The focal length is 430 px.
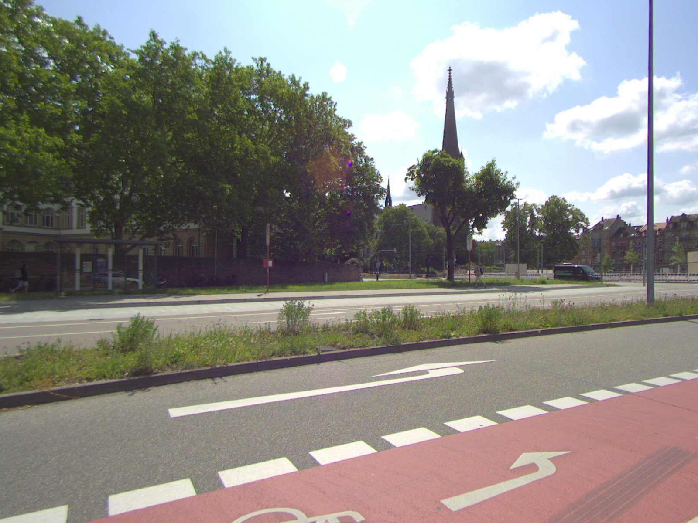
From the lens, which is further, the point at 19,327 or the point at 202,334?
the point at 19,327

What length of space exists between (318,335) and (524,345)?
3716 mm

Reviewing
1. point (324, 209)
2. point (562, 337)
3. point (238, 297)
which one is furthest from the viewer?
point (324, 209)

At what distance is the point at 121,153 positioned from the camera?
907 inches

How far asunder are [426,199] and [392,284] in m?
12.2

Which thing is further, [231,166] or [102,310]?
[231,166]

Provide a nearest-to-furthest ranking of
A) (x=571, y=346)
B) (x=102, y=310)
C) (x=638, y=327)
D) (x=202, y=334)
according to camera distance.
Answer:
1. (x=202, y=334)
2. (x=571, y=346)
3. (x=638, y=327)
4. (x=102, y=310)

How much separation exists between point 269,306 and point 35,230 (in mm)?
56893

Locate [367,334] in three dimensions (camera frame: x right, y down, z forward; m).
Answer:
(0.32, 1.25, 7.56)

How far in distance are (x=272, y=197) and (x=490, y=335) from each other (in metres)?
26.1

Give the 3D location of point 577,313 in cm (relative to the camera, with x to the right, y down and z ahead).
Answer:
(579, 126, 1092)

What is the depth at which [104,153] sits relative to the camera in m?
22.2

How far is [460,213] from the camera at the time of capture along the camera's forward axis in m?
35.9

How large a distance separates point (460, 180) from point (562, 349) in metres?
29.6

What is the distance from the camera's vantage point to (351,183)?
1950 inches

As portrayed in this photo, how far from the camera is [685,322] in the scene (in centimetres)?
1118

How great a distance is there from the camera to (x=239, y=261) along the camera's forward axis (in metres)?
37.9

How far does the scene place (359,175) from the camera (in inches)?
1922

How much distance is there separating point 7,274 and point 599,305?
28779mm

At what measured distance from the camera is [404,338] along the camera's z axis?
7.65 metres

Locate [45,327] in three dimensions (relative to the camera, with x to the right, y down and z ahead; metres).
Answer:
(-7.18, 1.50, 10.10)

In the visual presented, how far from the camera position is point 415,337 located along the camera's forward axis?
24.9 ft

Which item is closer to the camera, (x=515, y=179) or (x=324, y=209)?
(x=515, y=179)
